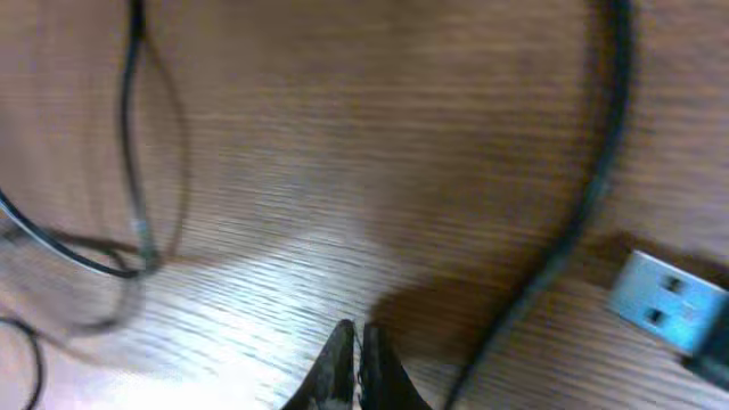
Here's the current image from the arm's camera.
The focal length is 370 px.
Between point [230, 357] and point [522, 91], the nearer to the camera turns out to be point [522, 91].
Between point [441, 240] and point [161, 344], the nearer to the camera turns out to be point [441, 240].
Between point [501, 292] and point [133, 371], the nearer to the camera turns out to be point [501, 292].
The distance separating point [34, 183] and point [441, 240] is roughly 22.2 cm.
